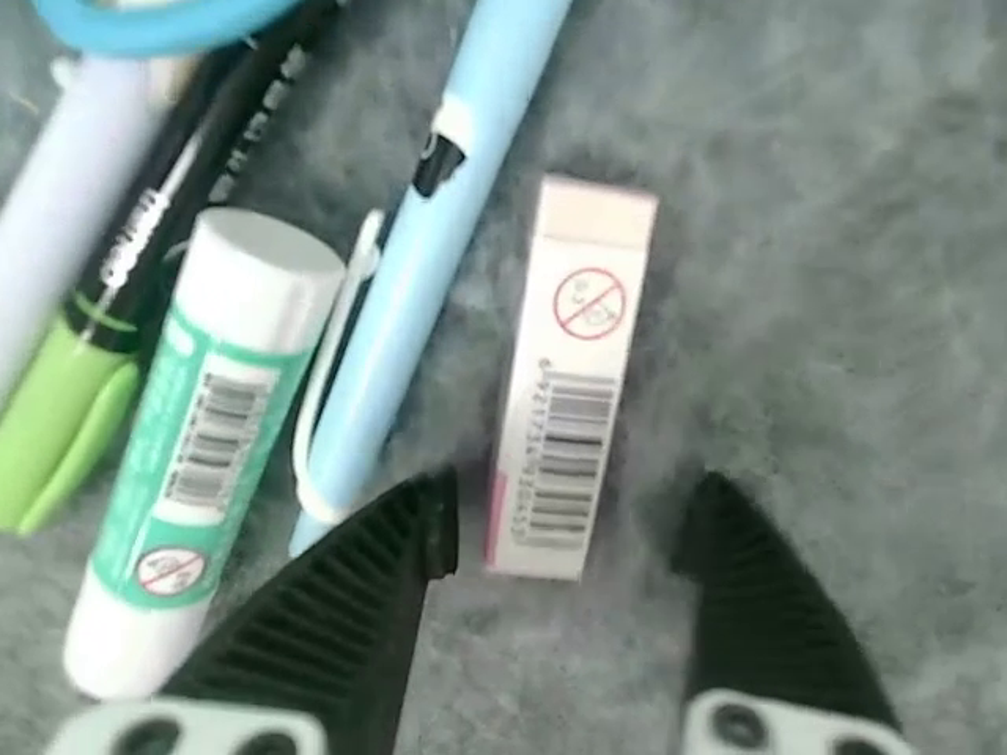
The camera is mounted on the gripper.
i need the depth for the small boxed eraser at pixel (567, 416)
approx. 10.8 cm
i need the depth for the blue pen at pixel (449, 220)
approx. 9.6 cm
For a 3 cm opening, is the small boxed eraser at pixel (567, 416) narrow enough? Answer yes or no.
yes
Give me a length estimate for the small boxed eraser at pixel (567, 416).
approx. 6.4 cm
